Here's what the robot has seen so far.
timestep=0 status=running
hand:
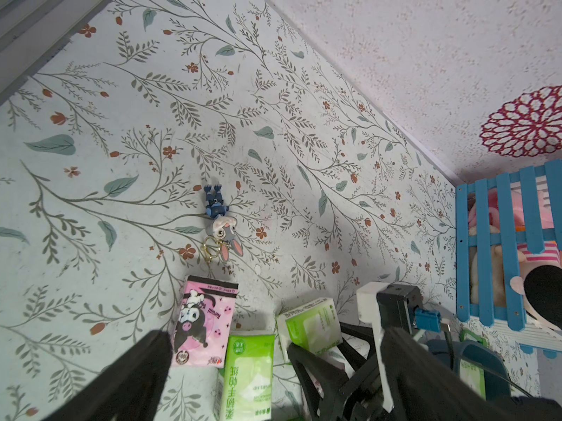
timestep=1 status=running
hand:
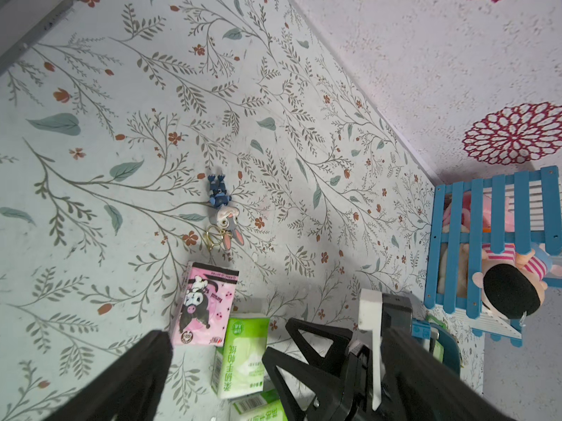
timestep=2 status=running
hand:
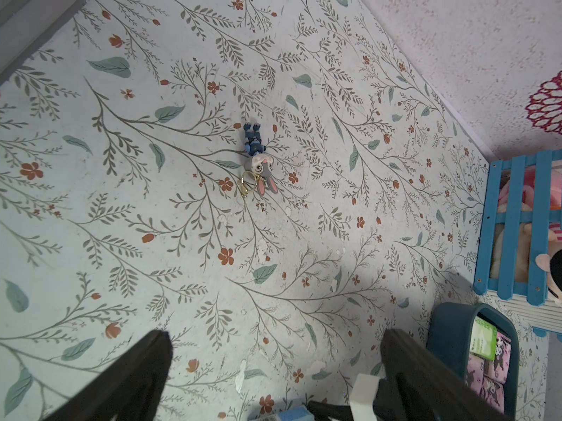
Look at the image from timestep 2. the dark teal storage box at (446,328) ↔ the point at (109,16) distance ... 58.0 cm
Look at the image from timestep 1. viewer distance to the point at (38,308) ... 18.5 cm
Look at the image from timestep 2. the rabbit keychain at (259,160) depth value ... 26.5 cm
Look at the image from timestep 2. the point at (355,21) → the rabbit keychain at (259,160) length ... 31.9 cm
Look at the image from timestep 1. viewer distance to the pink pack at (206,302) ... 24.1 cm
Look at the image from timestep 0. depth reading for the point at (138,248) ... 22.9 cm
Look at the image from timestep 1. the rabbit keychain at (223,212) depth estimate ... 26.1 cm
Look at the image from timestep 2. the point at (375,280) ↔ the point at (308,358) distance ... 14.9 cm
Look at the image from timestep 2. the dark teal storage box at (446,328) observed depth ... 38.0 cm
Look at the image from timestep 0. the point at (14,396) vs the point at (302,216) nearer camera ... the point at (14,396)
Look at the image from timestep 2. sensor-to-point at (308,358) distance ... 29.6 cm
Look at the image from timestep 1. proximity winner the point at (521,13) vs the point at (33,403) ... the point at (33,403)
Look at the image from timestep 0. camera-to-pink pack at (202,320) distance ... 22.6 cm
